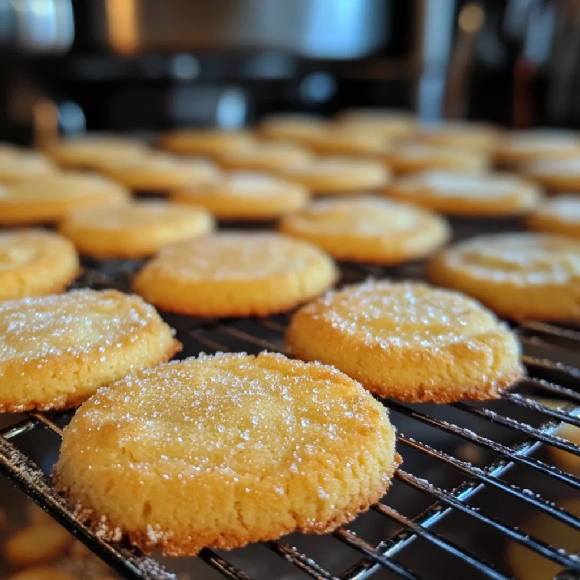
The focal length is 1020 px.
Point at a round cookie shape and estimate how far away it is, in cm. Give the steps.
Location: (225, 452)
Edges: (56, 466), (392, 438)
Size in the image = sqrt((392 - 56)**2 + (466 - 438)**2) = 337 px
True size ~ 6.3 cm
Depth = focal length * true size / size in the image = 1020 * 6.3 / 337 = 19.1 cm
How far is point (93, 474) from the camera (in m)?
0.186
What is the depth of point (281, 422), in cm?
19.9
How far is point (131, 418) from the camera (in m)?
0.197
